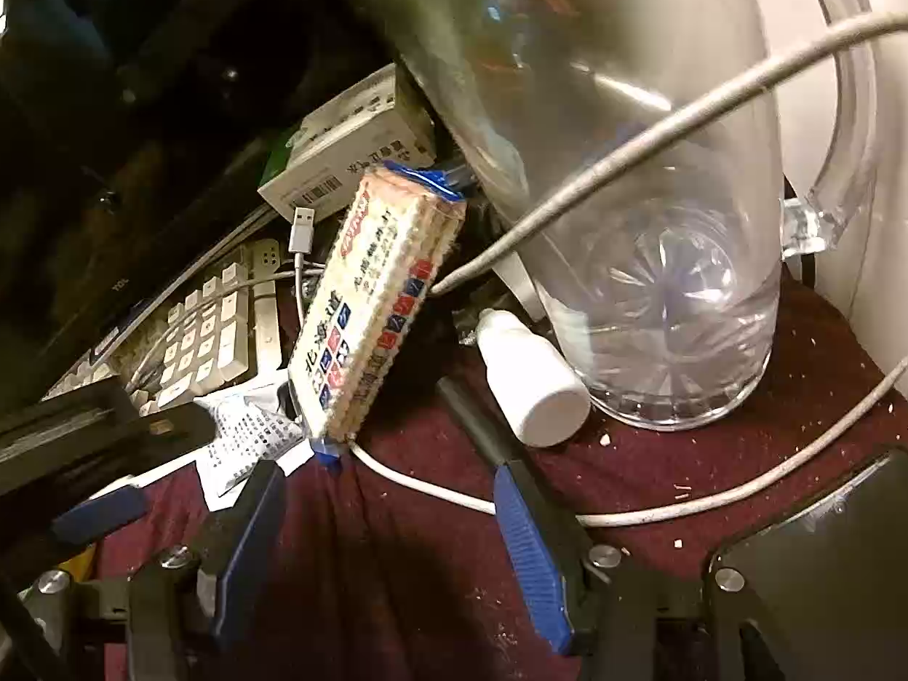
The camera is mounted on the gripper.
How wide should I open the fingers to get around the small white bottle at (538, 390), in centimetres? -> approx. 2.3 centimetres
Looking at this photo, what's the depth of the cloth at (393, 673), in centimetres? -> approx. 10.8 centimetres
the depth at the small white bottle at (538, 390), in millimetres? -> approx. 118 millimetres
